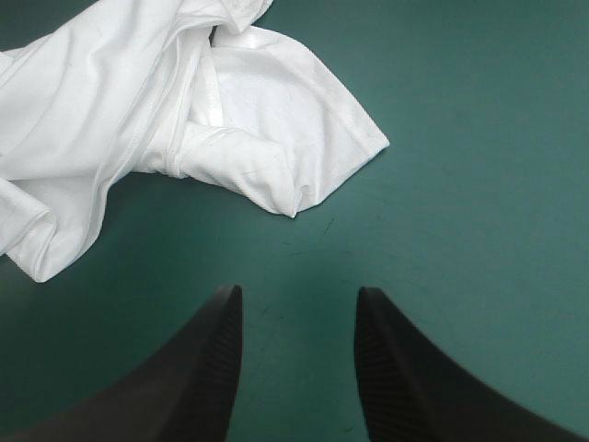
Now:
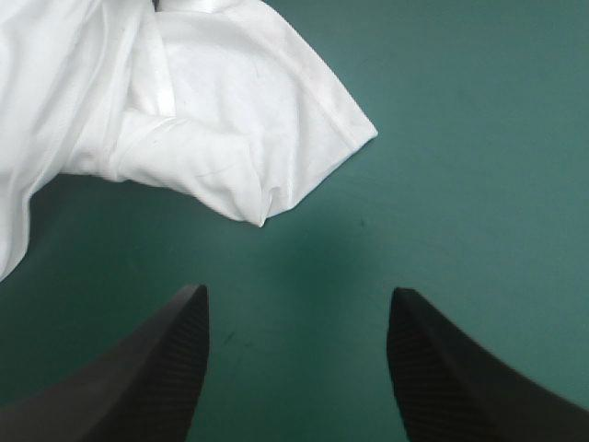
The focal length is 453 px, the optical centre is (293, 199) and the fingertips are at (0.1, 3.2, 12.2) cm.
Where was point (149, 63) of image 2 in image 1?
[204, 87]
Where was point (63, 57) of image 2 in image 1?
[144, 76]
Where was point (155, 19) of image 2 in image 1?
[210, 53]
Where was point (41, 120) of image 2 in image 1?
[124, 125]
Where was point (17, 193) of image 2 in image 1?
[100, 184]
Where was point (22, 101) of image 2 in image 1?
[108, 111]
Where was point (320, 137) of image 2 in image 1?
[342, 146]
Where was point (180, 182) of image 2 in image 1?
[230, 178]
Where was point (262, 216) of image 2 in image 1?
[294, 210]
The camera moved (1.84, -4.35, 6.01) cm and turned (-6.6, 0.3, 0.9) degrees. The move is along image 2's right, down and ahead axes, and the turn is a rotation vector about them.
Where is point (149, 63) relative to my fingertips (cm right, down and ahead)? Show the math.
In image 1: (204, 87)
Lens distortion: small
Without the rotation = (204, 87) rotated by (6.6, -0.3, -0.9) degrees = (196, 31)
Shift in x = 196 - 149 = 47 px
Pixels from centre = 196 - 293 = -97 px
Depth = (focal length * move right - pixels from centre * move ahead) / shift = (453 * 1.84 - (-97) * 6.01) / 47 = (833.52 - (-582.97)) / 47 = 1416.49 / 47 = 30.1 cm
Right of the camera = (x - centre x) * depth / focal length = (149 - 293) * 30.1 / 453 = -9.6 cm
Down from the camera = (y - centre y) * depth / focal length = (63 - 199) * 30.1 / 453 = -9.0 cm
From the fingertips = (right, down, depth) - fingertips = (-9.6, -9.0, 30.1) - (0.1, 3.2, 12.2) = (-9.7, -12.2, 17.9) cm
Would closing now pinch that exact spot? no
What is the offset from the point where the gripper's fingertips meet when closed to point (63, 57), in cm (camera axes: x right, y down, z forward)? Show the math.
In image 1: (144, 76)
Lens distortion: small
Without the rotation = (144, 76) rotated by (6.6, -0.3, -0.9) degrees = (133, 20)
Shift in x = 133 - 63 = 70 px
Pixels from centre = 133 - 293 = -160 px
Depth = (focal length * move right - pixels from centre * move ahead) / shift = (453 * 1.84 - (-160) * 6.01) / 70 = (833.52 - (-961.6)) / 70 = 1795.12 / 70 = 25.6 cm
Right of the camera ~ -12.8 cm
Down from the camera ~ -8.0 cm
From the fingertips = (right, down, depth) - fingertips = (-12.8, -8.0, 25.6) - (0.1, 3.2, 12.2) = (-12.9, -11.2, 13.4) cm
Would closing now pinch that exact spot? no
